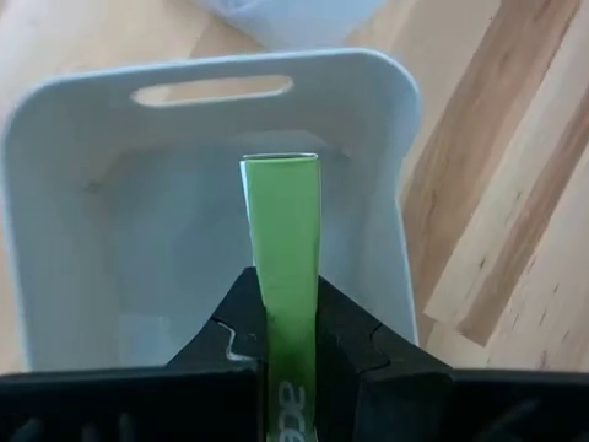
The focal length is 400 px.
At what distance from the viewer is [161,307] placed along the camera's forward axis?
198mm

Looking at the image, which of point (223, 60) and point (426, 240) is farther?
point (426, 240)

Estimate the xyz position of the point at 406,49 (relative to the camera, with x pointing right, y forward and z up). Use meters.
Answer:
(0.063, 0.231, 0.097)

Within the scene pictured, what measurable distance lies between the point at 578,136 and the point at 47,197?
29.1 cm

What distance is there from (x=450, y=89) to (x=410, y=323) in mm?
144

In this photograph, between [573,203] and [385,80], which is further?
[573,203]

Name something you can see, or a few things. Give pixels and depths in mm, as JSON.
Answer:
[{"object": "narrow green strip", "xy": [281, 233], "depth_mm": 76}, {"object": "bin", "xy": [60, 246], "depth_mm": 152}]

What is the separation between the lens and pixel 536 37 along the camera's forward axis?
248 millimetres

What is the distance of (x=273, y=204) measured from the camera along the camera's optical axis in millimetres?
75

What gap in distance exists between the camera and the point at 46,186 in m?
0.143

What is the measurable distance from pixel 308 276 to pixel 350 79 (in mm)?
98

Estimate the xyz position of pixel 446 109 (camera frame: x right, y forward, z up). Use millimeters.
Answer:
(86, 236, 64)

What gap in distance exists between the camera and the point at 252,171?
0.074m

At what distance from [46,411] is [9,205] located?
4.31 inches

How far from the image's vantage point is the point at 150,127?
168 millimetres

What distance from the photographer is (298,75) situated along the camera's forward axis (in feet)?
0.486

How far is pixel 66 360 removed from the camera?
142 mm

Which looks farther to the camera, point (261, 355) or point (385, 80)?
point (385, 80)
